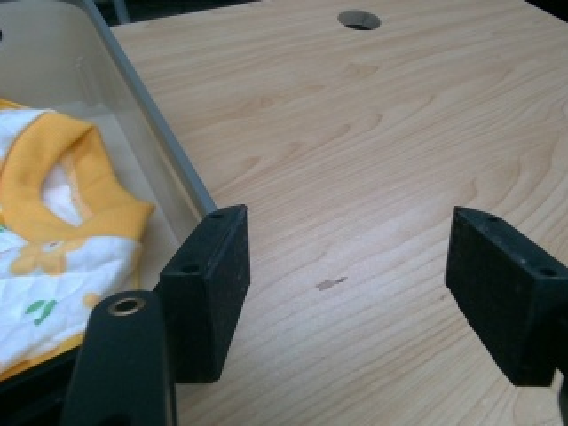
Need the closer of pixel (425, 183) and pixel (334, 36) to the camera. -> pixel (425, 183)
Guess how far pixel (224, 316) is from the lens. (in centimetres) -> 8.1 cm
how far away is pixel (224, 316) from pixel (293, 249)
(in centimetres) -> 15.7 cm
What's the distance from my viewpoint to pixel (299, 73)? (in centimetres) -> 35.6 cm
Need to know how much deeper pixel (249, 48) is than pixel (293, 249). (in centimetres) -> 14.2 cm
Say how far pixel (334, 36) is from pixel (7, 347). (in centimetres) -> 37.9 cm
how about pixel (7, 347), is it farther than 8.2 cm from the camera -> yes
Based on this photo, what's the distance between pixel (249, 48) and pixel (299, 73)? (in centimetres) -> 6.2 cm
